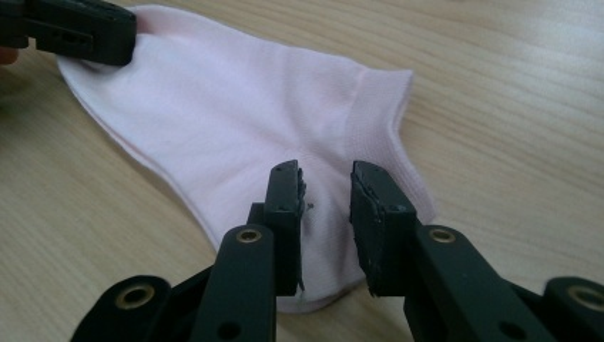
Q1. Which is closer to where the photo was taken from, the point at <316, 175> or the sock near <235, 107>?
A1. the point at <316, 175>

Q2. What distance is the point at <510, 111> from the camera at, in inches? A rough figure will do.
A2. roughly 5 inches

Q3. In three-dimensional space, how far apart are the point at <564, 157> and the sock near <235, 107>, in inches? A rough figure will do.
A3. roughly 5 inches

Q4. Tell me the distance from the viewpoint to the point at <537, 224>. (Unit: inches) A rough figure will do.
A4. roughly 4 inches

